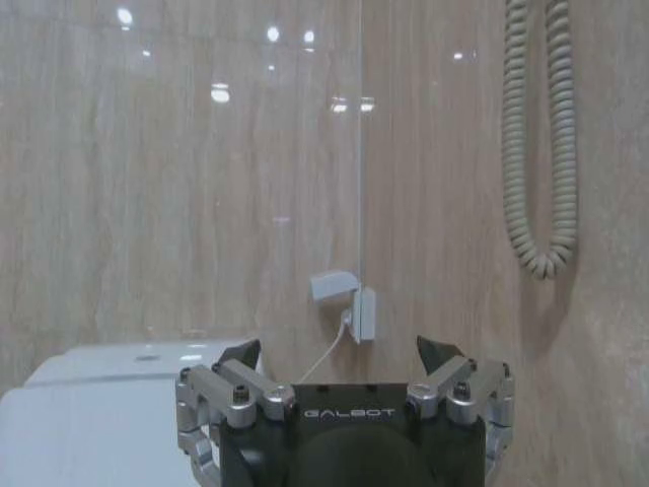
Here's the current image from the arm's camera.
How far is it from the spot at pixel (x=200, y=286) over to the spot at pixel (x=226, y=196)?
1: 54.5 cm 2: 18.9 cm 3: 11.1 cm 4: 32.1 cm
2: 18.9 cm
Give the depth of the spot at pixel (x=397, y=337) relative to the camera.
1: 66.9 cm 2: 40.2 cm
1: 66.9 cm
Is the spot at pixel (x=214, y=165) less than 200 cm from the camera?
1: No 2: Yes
2: Yes
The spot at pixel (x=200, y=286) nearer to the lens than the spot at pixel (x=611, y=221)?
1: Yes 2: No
2: No
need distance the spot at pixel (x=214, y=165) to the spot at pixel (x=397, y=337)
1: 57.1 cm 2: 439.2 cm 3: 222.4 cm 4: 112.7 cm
1: 57.1 cm
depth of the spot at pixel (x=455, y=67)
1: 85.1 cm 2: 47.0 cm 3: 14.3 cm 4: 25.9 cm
2: 47.0 cm
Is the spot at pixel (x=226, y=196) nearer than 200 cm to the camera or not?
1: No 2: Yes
2: Yes
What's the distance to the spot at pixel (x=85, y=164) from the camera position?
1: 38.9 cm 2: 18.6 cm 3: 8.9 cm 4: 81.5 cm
4: 81.5 cm
